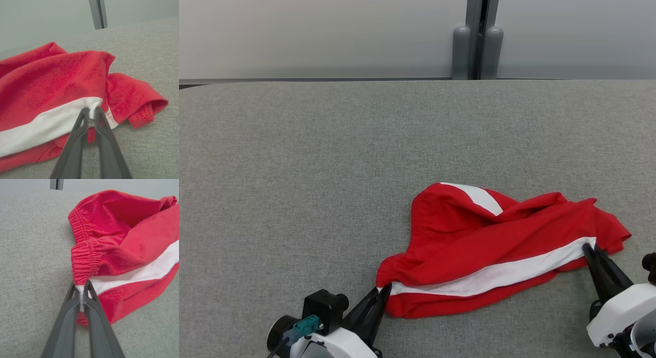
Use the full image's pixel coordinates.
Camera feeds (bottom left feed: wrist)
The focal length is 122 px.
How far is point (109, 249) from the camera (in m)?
0.100
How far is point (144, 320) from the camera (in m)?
0.142
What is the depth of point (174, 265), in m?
0.173
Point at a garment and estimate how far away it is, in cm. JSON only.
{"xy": [136, 243], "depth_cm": 13.9}
